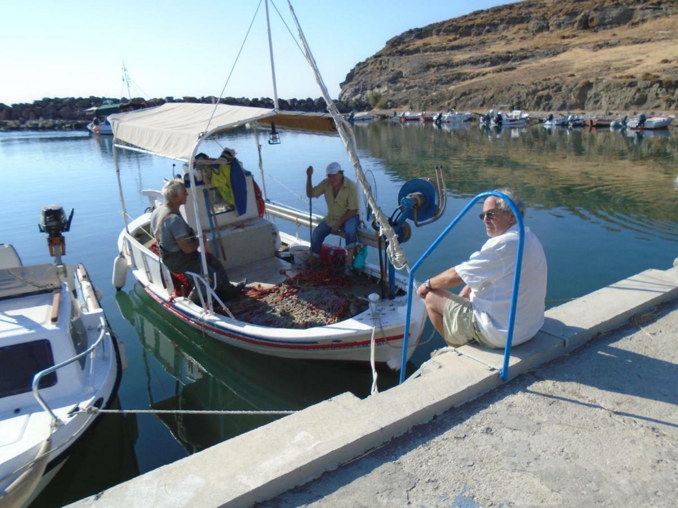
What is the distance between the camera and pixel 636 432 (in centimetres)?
323

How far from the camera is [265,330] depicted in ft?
22.3

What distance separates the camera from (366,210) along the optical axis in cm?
862

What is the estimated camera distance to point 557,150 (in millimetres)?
32625

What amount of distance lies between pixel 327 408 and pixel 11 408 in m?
3.88

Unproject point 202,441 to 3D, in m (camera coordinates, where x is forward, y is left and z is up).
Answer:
(6.49, 1.76, -2.43)

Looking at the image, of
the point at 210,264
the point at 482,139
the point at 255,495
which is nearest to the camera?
the point at 255,495

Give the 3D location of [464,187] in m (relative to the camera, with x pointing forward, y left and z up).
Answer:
(21.84, -5.46, 2.89)

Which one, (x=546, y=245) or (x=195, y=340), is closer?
(x=195, y=340)

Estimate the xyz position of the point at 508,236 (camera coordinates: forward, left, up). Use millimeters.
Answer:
(3684, -1244, 130)

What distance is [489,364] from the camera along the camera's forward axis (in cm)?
386

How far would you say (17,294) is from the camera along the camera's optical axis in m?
6.55

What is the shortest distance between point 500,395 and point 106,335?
209 inches

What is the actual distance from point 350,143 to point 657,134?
43101mm

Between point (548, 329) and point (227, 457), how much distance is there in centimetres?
287

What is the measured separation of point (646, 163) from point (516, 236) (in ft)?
90.0

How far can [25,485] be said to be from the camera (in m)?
4.52

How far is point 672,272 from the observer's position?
18.3ft

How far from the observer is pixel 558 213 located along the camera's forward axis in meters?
16.7

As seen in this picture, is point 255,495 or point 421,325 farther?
point 421,325

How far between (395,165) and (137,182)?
13.9 m

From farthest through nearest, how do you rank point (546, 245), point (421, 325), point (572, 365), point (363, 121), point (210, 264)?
1. point (363, 121)
2. point (546, 245)
3. point (210, 264)
4. point (421, 325)
5. point (572, 365)
